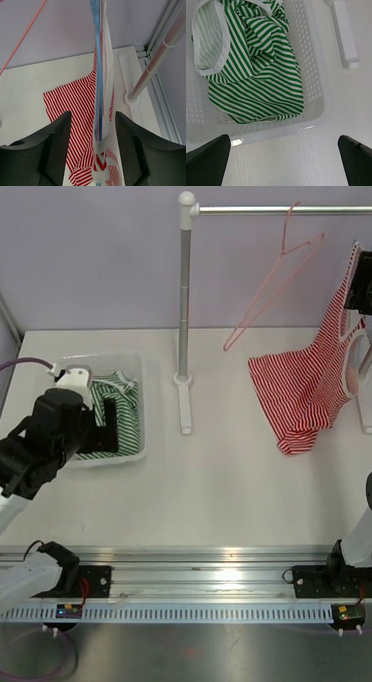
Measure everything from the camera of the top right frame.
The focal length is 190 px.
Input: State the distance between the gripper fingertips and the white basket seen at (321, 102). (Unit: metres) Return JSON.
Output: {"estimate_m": 0.184}
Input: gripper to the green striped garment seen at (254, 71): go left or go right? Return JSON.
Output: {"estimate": "left"}
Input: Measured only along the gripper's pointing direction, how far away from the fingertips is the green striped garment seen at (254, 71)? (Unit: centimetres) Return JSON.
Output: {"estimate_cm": 20.7}
